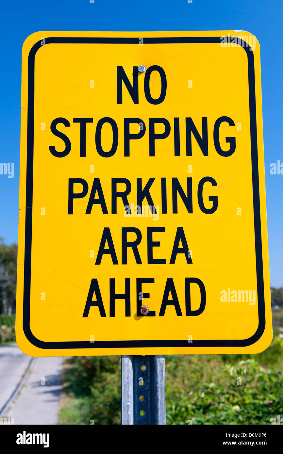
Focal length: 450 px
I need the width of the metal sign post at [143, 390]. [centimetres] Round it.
~6 centimetres.
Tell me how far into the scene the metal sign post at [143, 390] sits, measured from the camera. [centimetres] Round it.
~63 centimetres.
